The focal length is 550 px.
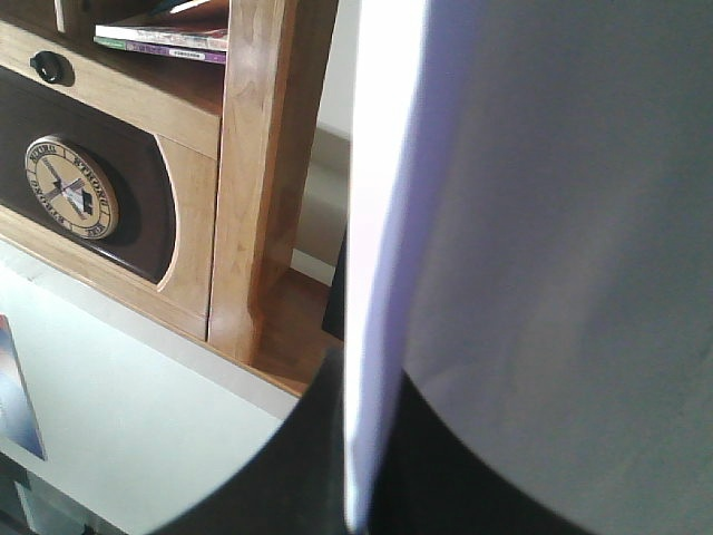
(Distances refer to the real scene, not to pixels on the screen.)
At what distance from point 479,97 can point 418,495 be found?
298 mm

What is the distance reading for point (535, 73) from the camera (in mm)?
322

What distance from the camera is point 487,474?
72 millimetres

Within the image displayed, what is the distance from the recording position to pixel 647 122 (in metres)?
0.301

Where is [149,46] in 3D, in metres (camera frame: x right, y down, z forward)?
(-0.241, -0.244, 0.651)

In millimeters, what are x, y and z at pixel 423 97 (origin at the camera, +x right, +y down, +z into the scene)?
(9, -20, 70)

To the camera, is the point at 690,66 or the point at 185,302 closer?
the point at 690,66

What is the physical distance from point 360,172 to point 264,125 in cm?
52.7

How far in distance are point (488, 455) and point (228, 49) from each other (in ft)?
1.400

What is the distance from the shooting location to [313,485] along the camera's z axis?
0.068 meters

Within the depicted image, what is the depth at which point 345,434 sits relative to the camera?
84 millimetres

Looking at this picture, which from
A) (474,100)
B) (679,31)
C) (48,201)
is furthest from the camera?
(48,201)

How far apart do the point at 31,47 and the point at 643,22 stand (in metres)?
0.667

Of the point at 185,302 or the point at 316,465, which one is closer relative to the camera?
the point at 316,465

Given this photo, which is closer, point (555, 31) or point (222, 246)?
point (555, 31)

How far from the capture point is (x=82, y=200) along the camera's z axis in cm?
79.2

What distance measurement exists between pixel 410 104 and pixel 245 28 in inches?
19.25

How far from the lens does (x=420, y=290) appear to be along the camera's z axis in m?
0.402

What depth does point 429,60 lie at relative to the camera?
74 millimetres

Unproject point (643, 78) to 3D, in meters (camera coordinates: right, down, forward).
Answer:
(0.155, -0.094, 0.297)

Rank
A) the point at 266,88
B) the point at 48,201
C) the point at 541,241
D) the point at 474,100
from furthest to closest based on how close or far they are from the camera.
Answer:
1. the point at 48,201
2. the point at 266,88
3. the point at 541,241
4. the point at 474,100

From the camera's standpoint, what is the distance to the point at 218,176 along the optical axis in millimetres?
654
